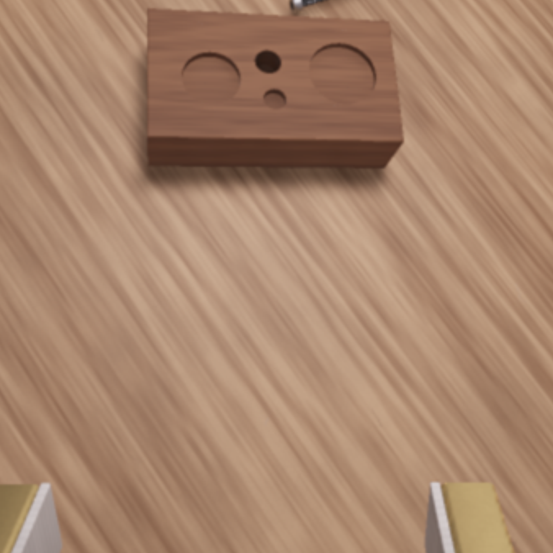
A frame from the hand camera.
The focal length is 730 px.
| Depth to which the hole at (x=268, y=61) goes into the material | 13 millimetres |
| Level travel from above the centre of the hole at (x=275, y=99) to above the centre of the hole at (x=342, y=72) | 38 millimetres |
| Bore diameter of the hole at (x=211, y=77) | 28 millimetres |
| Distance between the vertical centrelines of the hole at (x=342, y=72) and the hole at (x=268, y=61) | 37 millimetres |
